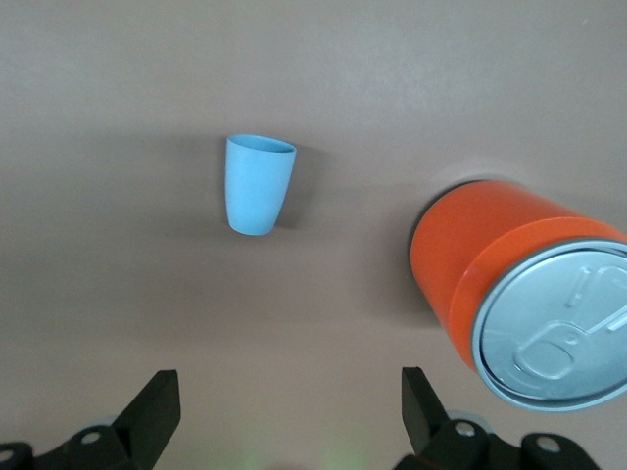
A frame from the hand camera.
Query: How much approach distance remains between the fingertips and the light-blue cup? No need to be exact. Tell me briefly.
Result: 263 mm or so.
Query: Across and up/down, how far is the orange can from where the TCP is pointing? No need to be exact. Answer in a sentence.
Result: Translate 176 mm right and 12 mm up.
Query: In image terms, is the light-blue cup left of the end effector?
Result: Yes
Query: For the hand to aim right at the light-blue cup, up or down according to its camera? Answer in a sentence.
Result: Move up in the image.
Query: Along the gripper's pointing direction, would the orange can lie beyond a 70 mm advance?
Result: Yes
